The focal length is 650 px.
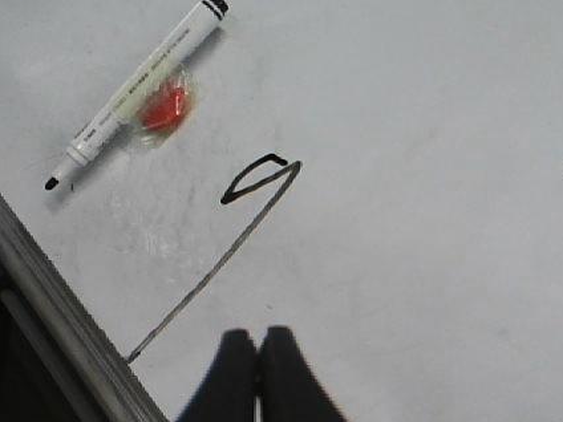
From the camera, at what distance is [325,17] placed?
35.6cm

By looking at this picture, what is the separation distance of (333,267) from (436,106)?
0.305ft

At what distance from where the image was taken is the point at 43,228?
0.362 m

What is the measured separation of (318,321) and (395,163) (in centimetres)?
8.4

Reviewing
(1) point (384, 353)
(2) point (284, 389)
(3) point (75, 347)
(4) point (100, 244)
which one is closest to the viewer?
(2) point (284, 389)

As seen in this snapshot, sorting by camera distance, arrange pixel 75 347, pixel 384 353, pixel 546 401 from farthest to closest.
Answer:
pixel 75 347 > pixel 384 353 > pixel 546 401

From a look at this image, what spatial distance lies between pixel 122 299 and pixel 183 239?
0.142ft

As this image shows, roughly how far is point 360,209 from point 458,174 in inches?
1.87

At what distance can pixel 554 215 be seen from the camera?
0.932 ft

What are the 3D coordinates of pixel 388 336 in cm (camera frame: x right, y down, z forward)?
(4.7, 5.5, 28.7)

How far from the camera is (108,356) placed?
0.319 meters

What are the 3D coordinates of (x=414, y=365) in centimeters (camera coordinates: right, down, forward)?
(5.6, 6.5, 27.9)

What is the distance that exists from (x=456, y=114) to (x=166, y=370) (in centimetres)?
18.4

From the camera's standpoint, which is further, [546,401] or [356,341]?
[356,341]

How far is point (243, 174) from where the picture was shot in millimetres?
337

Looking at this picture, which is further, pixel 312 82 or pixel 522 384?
pixel 312 82

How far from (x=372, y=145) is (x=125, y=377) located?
0.540 ft

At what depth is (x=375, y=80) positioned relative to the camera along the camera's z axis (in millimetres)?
333

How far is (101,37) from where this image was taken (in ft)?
1.314

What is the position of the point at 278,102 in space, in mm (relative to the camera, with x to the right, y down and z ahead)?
(-2, -58, 347)

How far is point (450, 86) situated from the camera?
0.319m

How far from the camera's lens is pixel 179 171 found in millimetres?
350

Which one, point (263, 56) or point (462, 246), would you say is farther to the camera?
point (263, 56)
